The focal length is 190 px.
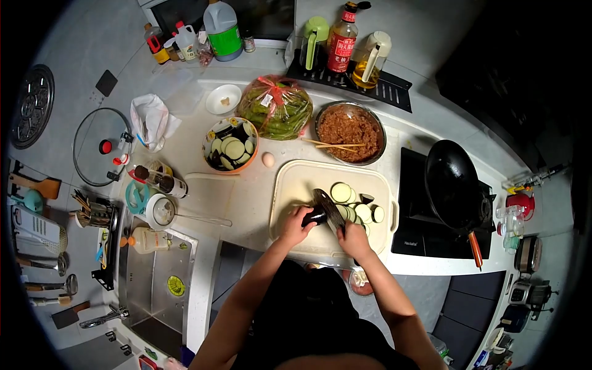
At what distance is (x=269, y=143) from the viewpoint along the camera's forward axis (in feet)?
2.307

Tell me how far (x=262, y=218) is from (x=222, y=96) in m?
0.534

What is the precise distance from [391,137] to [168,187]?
892 millimetres

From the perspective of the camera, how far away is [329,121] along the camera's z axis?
0.679m

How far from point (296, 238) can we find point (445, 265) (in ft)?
2.307

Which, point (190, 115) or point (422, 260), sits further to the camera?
point (190, 115)

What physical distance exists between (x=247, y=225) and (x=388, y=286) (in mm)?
477

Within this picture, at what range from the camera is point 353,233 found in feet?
1.408

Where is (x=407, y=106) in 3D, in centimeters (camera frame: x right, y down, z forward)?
(35.6, -25.6, 49.1)

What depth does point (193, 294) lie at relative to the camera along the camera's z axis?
0.555 m

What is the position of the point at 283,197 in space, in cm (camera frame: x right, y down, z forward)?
(-4.1, 3.5, 62.9)

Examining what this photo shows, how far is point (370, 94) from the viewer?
1.691 ft

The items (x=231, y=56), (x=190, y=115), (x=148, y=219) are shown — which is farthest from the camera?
(x=190, y=115)

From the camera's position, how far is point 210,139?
618 millimetres

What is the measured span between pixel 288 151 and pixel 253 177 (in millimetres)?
159

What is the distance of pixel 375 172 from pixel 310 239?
0.339 meters

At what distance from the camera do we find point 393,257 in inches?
23.72

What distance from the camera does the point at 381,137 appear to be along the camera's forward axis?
0.651 m

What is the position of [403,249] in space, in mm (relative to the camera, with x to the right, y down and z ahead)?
(411, 241, 612)

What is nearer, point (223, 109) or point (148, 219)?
point (148, 219)

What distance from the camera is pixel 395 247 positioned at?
24.26 inches

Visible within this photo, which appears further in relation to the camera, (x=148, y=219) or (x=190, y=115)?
(x=190, y=115)

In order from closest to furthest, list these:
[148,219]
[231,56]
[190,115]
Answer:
[148,219], [231,56], [190,115]
